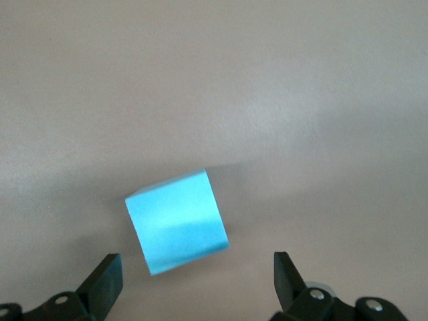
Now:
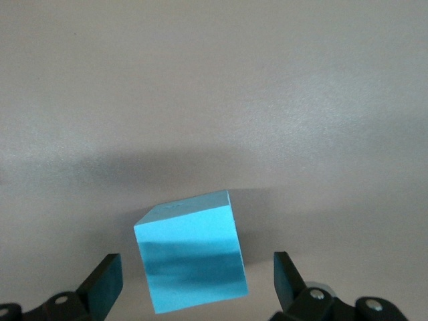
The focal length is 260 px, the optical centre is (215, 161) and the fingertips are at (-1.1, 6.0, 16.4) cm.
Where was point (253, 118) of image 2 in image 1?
[219, 103]
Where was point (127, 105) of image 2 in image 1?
[106, 101]
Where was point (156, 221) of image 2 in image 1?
[144, 193]
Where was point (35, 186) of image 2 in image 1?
[24, 184]
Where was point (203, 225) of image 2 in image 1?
[186, 194]
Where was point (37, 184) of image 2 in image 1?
[25, 182]
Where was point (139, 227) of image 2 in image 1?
[130, 200]
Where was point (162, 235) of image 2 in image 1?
[151, 205]
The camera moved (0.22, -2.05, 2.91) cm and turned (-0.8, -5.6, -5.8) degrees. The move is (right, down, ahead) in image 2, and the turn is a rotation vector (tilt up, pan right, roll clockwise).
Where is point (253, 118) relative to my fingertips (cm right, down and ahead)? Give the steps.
Match in image 1: (219, 103)
Lens distortion: small
Without the rotation = (219, 103) rotated by (0.8, 5.6, 5.8) degrees = (251, 101)
Parallax in y = 101 - 118 = -17 px
Pixels from centre = 101 - 161 = -60 px
Depth = (focal length * move down - pixels from centre * move ahead) / parallax = (260 * (-2.05) - (-60) * 2.91) / (-17) = (-533 - (-174.6)) / (-17) = -358.4 / (-17) = 21.1 cm
Right of the camera = (x - centre x) * depth / focal length = (253 - 215) * 21.1 / 260 = 3.1 cm
Down from the camera = (y - centre y) * depth / focal length = (118 - 161) * 21.1 / 260 = -3.5 cm
From the fingertips = (right, down, depth) - fingertips = (3.1, -3.5, 21.1) - (-1.1, 6.0, 16.4) = (4.2, -9.5, 4.7) cm
Between the fingers? no
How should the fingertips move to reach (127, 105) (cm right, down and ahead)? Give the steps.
Match in image 1: (106, 101)
Lens distortion: small
Without the rotation = (106, 101) rotated by (0.8, 5.6, 5.8) degrees = (141, 90)
Parallax in y = 90 - 105 = -15 px
Pixels from centre = 90 - 161 = -71 px
Depth = (focal length * move down - pixels from centre * move ahead) / parallax = (260 * (-2.05) - (-71) * 2.91) / (-15) = (-533 - (-206.61)) / (-15) = -326.39 / (-15) = 21.8 cm
Right of the camera = (x - centre x) * depth / focal length = (127 - 215) * 21.8 / 260 = -7.4 cm
Down from the camera = (y - centre y) * depth / focal length = (105 - 161) * 21.8 / 260 = -4.7 cm
From the fingertips = (right, down, depth) - fingertips = (-7.4, -4.7, 21.8) - (-1.1, 6.0, 16.4) = (-6.3, -10.7, 5.4) cm
Between the fingers? no
